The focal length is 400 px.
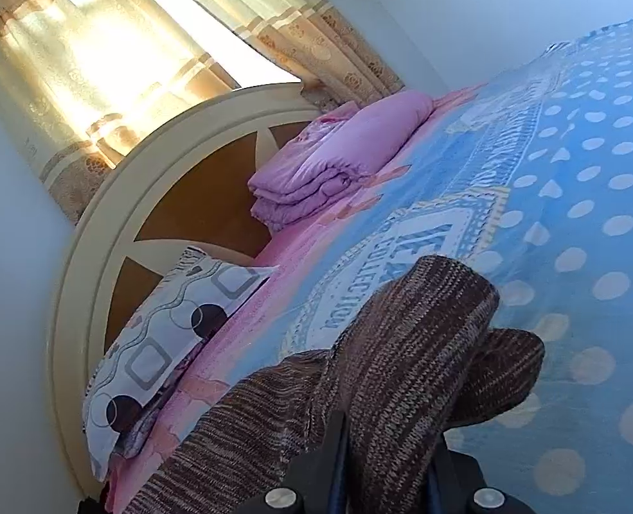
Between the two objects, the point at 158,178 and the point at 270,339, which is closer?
the point at 270,339

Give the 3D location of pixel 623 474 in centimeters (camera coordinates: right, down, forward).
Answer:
(14.1, 9.7, 12.1)

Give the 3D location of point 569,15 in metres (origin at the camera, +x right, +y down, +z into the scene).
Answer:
(1.117, -1.239, 1.355)

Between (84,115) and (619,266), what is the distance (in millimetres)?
1348

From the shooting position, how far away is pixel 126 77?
113.6 cm

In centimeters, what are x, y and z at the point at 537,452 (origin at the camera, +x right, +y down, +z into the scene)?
(11.6, 10.2, 16.8)

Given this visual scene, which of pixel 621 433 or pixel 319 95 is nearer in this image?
pixel 621 433

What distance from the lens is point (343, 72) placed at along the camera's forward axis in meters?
1.503

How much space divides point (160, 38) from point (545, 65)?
1235mm

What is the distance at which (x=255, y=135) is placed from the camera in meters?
1.298

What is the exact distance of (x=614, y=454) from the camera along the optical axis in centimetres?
13.3

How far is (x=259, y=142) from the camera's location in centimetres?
130.4

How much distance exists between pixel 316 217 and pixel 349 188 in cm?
11.4

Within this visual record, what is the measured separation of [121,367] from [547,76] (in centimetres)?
106.9

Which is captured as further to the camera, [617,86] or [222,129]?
[222,129]

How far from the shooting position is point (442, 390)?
8.9cm

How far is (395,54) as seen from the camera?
1.875 metres

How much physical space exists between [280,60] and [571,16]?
54.08 inches

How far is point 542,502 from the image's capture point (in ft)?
0.467

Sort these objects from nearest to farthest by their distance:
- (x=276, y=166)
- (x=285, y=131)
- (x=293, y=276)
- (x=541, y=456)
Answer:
(x=541, y=456) → (x=293, y=276) → (x=276, y=166) → (x=285, y=131)

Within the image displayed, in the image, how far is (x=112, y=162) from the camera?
1.093 meters

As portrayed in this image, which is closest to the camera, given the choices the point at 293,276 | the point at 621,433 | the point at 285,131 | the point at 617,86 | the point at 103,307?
the point at 621,433

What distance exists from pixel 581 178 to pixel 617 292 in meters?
0.186
